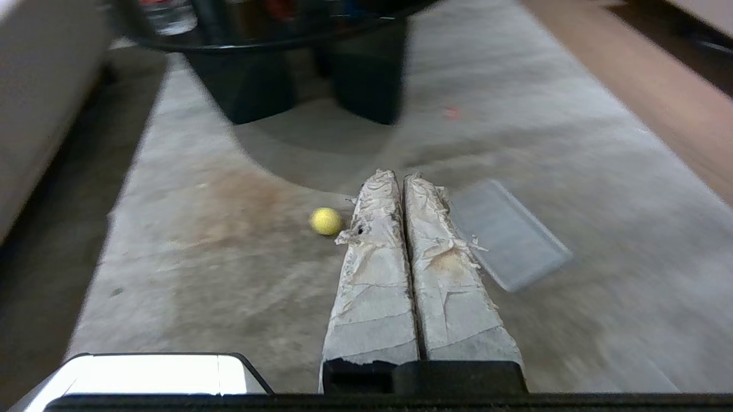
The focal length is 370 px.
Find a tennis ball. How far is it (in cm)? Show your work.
Pixel: (325, 220)
Endpoints: (310, 221), (342, 221)
Apparent size = 342 - 310 = 32 px
Actual size ≈ 7.8 cm
Distance = focal length × actual size / apparent size = 370 × 7.8 / 32 = 90.2 cm
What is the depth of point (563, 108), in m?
1.152
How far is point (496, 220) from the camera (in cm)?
90.3
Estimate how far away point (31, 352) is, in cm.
80.1
